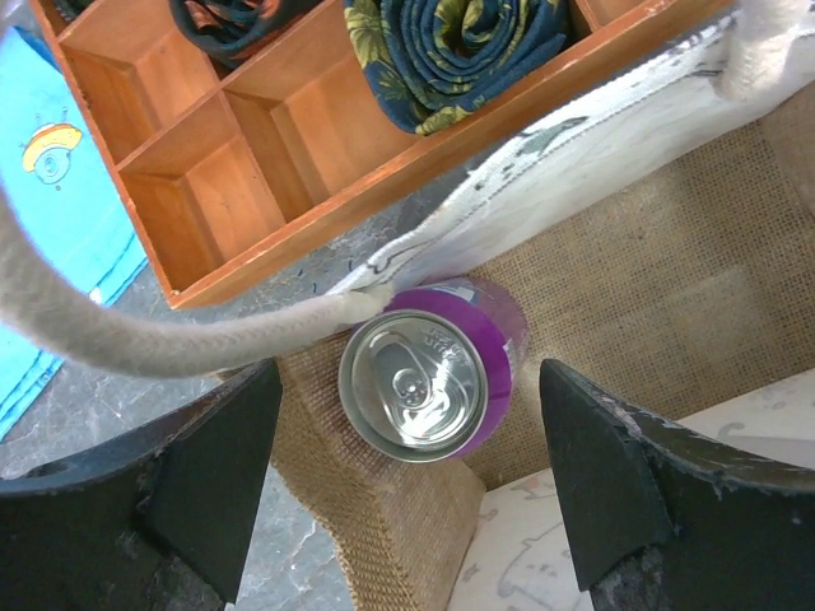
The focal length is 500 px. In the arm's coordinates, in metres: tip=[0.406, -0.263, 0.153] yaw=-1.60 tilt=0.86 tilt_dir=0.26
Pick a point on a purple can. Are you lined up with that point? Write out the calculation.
Purple can: at (428, 368)
Where the gripper would land, going straight down: (427, 357)
Error right in the image: about 0.000 m
Error up in the image: about -0.004 m
Image right, in the arm's axes = (cos(yaw), sin(yaw)) = (cos(-1.60), sin(-1.60)) = (-0.029, -1.000)
Image up, in the arm's axes = (-sin(yaw), cos(yaw)) = (1.000, -0.029)
Move = error right * image right + error up * image up = 0.000 * (-0.029, -1.000) + (-0.004) * (1.000, -0.029) = (-0.004, 0.000) m
New position = tip + move = (0.406, -0.263) + (-0.004, 0.000) = (0.402, -0.263) m
Length of the move = sqrt((-0.004)^2 + 0.000^2) = 0.004 m
Lined up (within 0.02 m)? 0.004 < 0.02, so yes
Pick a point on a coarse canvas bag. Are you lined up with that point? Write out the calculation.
Coarse canvas bag: at (643, 219)
Where the gripper would land, going straight down: (427, 357)
Error right in the image: about 0.079 m
Error up in the image: about 0.054 m
Image right, in the arm's axes = (cos(yaw), sin(yaw)) = (cos(-1.60), sin(-1.60)) = (-0.029, -1.000)
Image up, in the arm's axes = (-sin(yaw), cos(yaw)) = (1.000, -0.029)
Move = error right * image right + error up * image up = 0.079 * (-0.029, -1.000) + 0.054 * (1.000, -0.029) = (0.052, -0.081) m
New position = tip + move = (0.406, -0.263) + (0.052, -0.081) = (0.458, -0.344) m
Length of the move = sqrt(0.052^2 + (-0.081)^2) = 0.096 m
Lined up (within 0.02 m)? 0.096 >= 0.02, so no
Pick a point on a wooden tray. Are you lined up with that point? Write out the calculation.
Wooden tray: at (213, 215)
Where the gripper would land, going straight down: (427, 357)
Error right in the image: about -0.175 m
Error up in the image: about 0.065 m
Image right, in the arm's axes = (cos(yaw), sin(yaw)) = (cos(-1.60), sin(-1.60)) = (-0.029, -1.000)
Image up, in the arm's axes = (-sin(yaw), cos(yaw)) = (1.000, -0.029)
Move = error right * image right + error up * image up = -0.175 * (-0.029, -1.000) + 0.065 * (1.000, -0.029) = (0.070, 0.173) m
New position = tip + move = (0.406, -0.263) + (0.070, 0.173) = (0.476, -0.090) m
Length of the move = sqrt(0.070^2 + 0.173^2) = 0.187 m
Lined up (within 0.02 m)? 0.187 >= 0.02, so no
